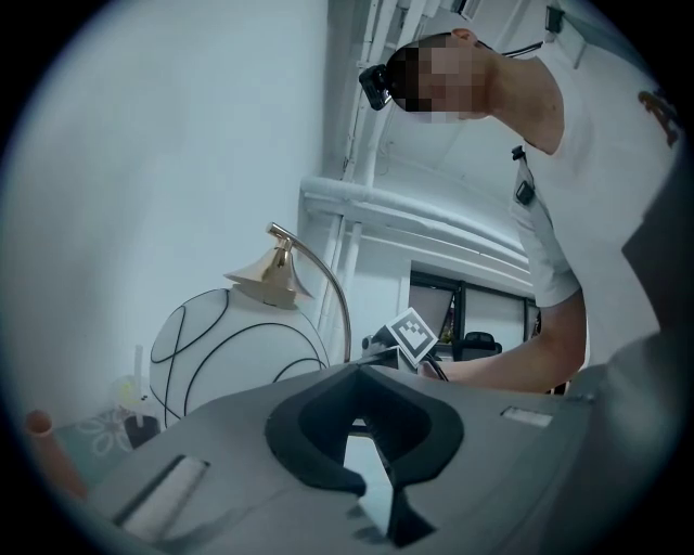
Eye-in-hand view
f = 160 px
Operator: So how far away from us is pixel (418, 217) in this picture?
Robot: 1.37 meters
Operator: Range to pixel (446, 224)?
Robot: 1.41 meters
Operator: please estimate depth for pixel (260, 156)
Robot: 0.58 meters
